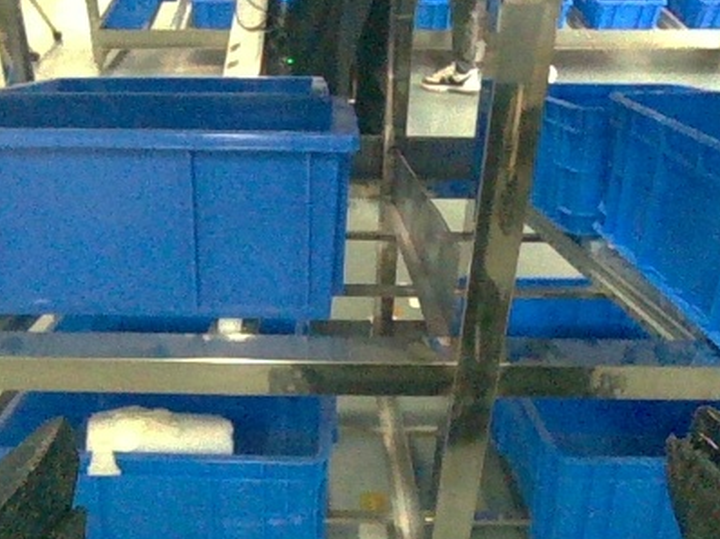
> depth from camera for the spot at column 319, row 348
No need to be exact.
Depth: 64 cm.
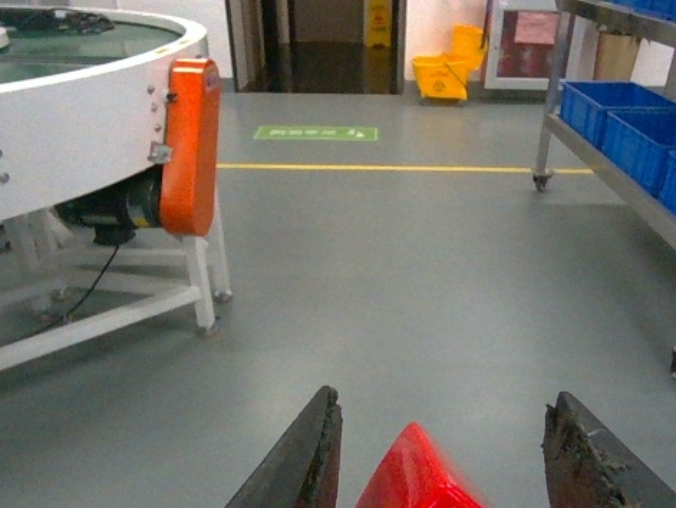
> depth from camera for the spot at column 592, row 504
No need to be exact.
Depth: 7 cm.
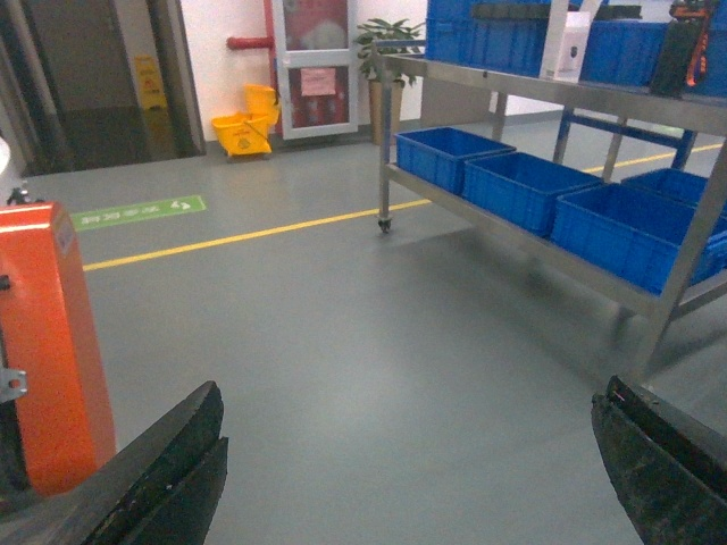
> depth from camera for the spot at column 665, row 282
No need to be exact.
Depth: 126 cm.
